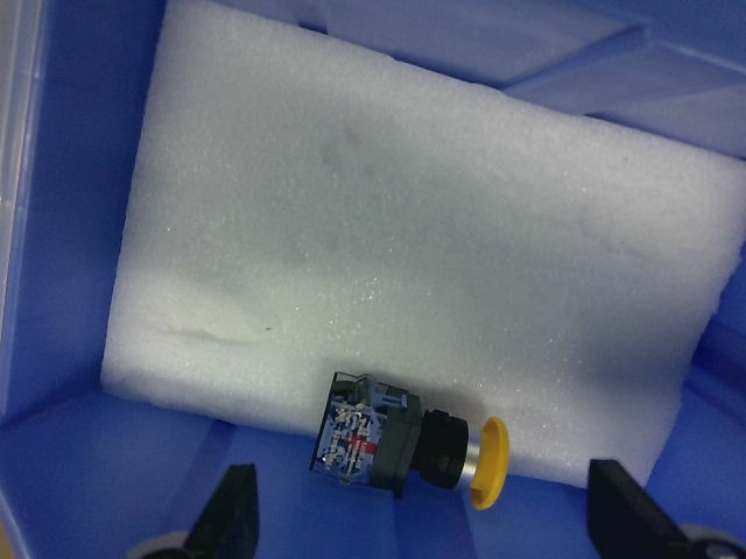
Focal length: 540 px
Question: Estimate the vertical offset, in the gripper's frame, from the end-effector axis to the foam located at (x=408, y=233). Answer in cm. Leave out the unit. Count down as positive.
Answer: -7.0

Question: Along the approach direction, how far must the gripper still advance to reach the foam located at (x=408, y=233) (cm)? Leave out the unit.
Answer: 7.6

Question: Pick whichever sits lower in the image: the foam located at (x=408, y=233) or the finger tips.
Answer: the finger tips

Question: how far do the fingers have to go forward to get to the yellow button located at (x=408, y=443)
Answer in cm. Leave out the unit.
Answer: 5.4

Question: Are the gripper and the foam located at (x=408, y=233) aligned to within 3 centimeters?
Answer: no

